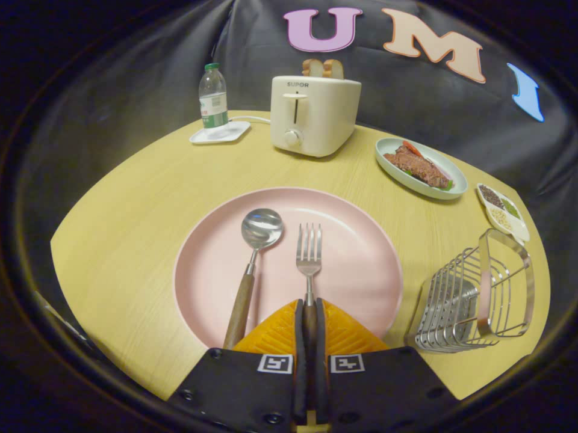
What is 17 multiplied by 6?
102
The fork @ 309,252: less than 100 mm from camera? Return a boolean.
false
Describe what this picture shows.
A gripper holds a fork over a round plate with a spoon on it, on a table that also has a toaster, a bottle, a dish of food and a wire rack, with big colourful letters on dark fabric behind.
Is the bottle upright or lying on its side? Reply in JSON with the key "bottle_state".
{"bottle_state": "upright"}
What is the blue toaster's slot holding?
Bread, but the toaster is cream-white, not blue.
